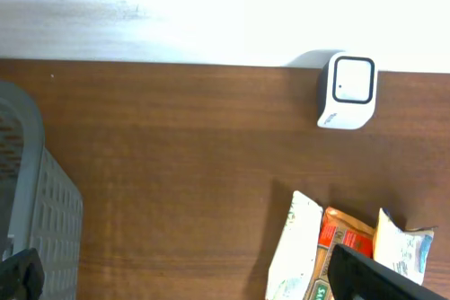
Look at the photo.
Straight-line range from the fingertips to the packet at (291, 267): 43.2 centimeters.
